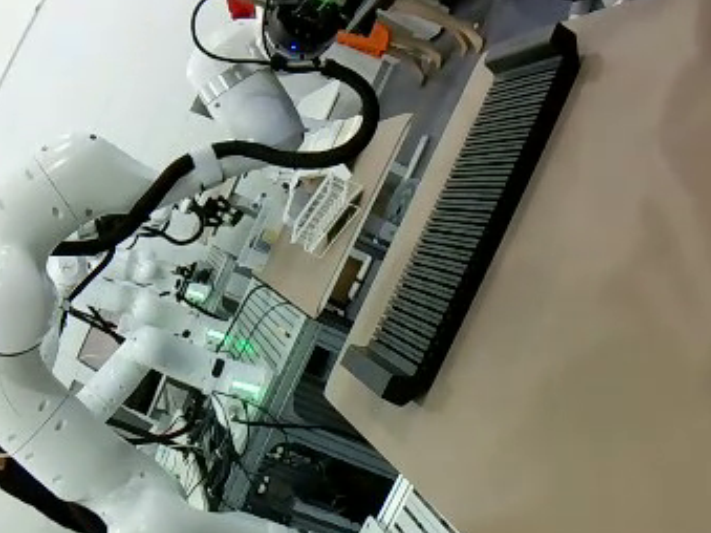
Prompt: Depth-wise, how much farther is pixel x=164, y=114 than pixel x=242, y=502? I need it in meters. Number only.
Response: 2.95

Prompt: Depth-wise, how much farther is pixel x=401, y=26 than pixel x=617, y=112? I need it in meters. Number only.
Response: 3.93

Prompt: Depth-wise, how much farther is pixel x=401, y=64 than pixel x=235, y=403? I need it in meters. Number only.
Response: 3.18

Prompt: Pixel x=168, y=355 — depth? I need it in meters. Number only.
Response: 1.97

Prompt: Distance from pixel x=401, y=64 to pixel x=401, y=26? I need it in meters. Number only.
Response: 0.57

